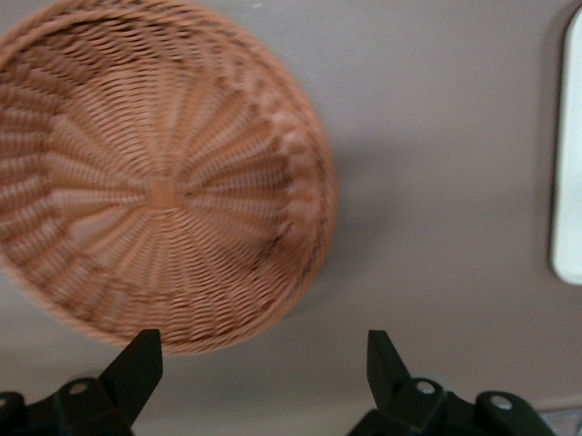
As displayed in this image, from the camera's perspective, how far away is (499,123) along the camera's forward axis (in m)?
0.313

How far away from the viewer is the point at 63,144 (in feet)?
1.006

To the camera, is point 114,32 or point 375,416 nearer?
point 375,416

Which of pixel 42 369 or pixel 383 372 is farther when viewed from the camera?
pixel 42 369

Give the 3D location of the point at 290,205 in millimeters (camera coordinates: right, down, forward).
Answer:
(-3, -15, 319)

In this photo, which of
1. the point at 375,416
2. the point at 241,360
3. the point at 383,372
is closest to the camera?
the point at 375,416

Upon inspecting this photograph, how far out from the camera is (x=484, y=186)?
0.332 metres

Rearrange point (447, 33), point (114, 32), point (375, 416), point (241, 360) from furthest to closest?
1. point (241, 360)
2. point (447, 33)
3. point (114, 32)
4. point (375, 416)

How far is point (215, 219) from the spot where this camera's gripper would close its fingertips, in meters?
0.185

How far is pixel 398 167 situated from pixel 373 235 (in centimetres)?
7.0

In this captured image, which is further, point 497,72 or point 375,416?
point 497,72

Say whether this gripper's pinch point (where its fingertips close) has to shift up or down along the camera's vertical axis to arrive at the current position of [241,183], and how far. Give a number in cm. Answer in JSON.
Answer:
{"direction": "up", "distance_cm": 8.7}

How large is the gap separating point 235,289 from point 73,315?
0.486 ft

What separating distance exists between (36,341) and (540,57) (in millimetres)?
567

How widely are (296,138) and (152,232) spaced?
165 millimetres

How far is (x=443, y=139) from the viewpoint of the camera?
31.7 centimetres

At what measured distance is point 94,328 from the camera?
322 millimetres

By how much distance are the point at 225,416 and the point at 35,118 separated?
37.2 centimetres

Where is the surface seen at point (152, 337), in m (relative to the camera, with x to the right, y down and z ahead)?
(-0.056, 0.046, 0.140)

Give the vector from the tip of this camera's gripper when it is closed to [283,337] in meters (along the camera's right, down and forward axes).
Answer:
(0.001, 0.074, 0.224)

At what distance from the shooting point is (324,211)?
0.286 m

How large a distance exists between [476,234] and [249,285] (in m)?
0.229

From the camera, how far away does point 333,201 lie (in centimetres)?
28.1

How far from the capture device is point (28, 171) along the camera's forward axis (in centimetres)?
30.3

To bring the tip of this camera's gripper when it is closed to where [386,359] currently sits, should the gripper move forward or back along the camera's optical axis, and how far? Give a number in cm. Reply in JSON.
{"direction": "back", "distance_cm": 4.2}

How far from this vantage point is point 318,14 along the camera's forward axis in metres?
0.282

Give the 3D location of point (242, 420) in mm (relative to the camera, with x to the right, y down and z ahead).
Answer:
(-62, 240, 427)
